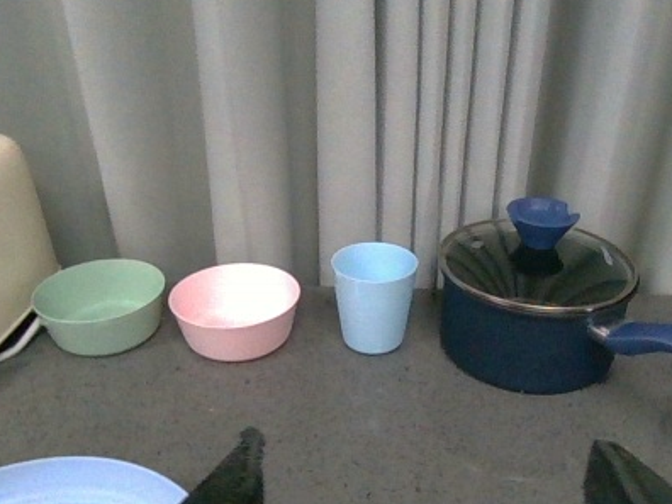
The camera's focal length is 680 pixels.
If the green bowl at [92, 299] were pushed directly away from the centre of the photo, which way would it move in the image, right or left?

left

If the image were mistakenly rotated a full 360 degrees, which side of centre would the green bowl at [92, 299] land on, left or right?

left

